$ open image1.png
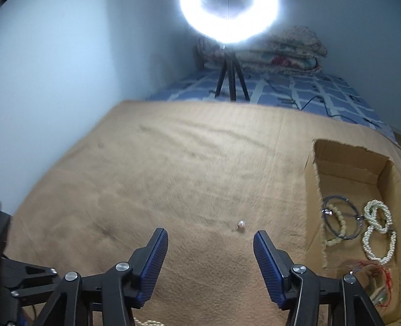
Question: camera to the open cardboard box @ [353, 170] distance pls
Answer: approx. 23.1 centimeters

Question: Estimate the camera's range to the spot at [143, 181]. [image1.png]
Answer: approx. 30.4 centimeters

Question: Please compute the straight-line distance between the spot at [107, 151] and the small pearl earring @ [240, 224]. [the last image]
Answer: approx. 34.9 centimeters

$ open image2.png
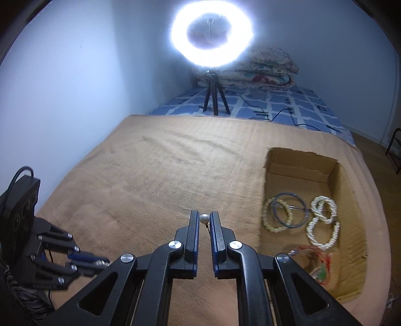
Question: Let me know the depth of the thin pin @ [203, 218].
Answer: approx. 11.7 centimeters

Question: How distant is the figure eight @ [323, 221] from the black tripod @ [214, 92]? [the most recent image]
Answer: approx. 51.6 centimeters

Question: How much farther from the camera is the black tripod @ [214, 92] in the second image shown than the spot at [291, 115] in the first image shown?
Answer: 7.8 centimeters

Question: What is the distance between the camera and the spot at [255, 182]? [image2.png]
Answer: approx. 29.7 centimeters

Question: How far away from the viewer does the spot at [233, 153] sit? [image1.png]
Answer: approx. 33.1 centimeters

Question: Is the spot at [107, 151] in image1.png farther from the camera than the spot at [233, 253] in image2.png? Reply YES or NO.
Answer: YES

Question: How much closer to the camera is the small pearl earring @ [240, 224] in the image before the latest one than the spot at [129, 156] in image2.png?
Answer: 20.9 centimeters

